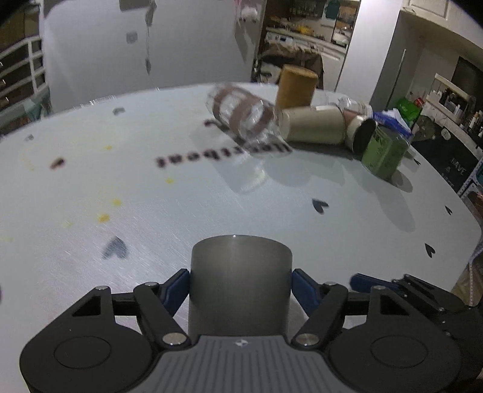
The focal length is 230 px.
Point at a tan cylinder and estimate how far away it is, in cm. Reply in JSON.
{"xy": [297, 88], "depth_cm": 34.8}
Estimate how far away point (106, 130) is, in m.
0.349
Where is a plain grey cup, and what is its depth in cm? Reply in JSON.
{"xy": [240, 281], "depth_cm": 11.8}
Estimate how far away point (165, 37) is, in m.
0.775
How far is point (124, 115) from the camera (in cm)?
38.8
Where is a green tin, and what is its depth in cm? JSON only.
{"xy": [383, 151], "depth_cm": 32.3}
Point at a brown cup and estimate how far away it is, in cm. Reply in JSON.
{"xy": [359, 133], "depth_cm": 35.1}
